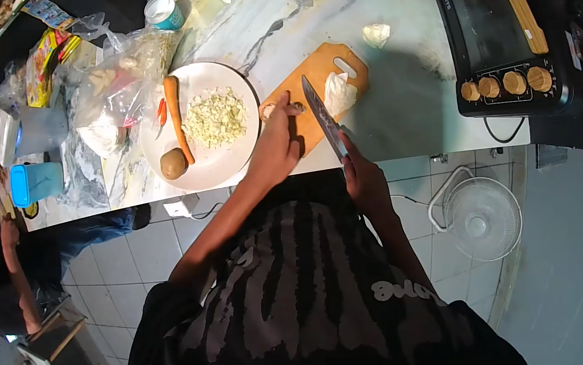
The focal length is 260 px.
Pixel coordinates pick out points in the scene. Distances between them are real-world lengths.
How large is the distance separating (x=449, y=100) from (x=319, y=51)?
0.32 m

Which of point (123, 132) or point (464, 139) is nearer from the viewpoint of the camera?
point (123, 132)

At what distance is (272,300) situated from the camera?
0.22m

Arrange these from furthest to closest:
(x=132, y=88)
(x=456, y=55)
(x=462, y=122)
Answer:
(x=462, y=122), (x=456, y=55), (x=132, y=88)

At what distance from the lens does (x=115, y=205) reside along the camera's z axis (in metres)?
0.51

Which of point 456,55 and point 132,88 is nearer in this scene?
point 132,88

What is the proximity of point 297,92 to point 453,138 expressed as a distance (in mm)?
377

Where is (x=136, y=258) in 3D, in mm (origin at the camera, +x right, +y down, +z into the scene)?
(-1086, 498, 1500)

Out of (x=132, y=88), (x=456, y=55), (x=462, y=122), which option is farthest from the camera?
(x=462, y=122)

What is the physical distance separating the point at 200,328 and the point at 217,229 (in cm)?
22.5

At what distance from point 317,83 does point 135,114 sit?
0.35 meters

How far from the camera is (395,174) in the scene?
1.41m

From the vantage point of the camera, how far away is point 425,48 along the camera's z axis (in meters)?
0.49

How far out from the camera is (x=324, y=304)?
223 millimetres

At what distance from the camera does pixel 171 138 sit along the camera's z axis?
0.49 meters

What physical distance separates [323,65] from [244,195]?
296 mm

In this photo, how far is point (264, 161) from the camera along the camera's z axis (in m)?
0.43

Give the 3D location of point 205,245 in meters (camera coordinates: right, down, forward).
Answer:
(-0.147, 0.103, 0.410)

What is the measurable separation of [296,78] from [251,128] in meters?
0.13

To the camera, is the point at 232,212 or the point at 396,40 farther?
the point at 396,40

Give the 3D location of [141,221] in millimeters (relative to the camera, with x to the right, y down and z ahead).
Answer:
(-848, 202, 1256)

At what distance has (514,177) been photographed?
1440 millimetres

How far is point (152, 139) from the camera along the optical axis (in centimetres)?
47.7
